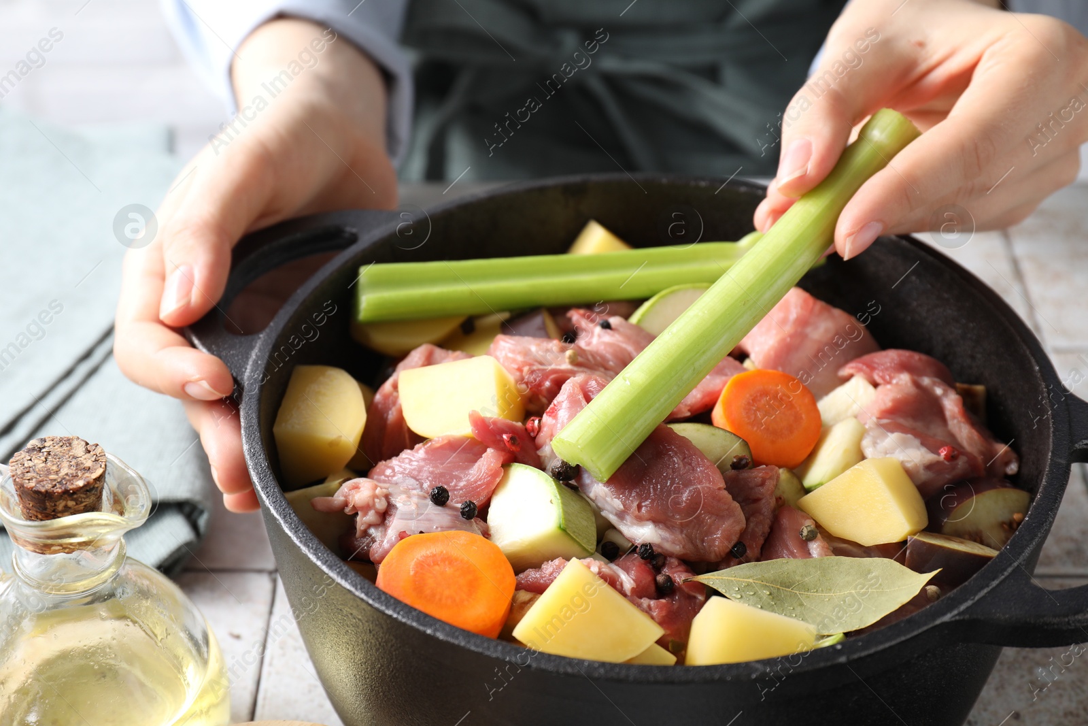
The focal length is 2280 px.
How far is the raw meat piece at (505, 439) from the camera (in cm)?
66.9
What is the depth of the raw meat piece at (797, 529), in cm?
66.1
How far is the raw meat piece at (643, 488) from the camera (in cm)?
65.0
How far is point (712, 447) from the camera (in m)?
0.677
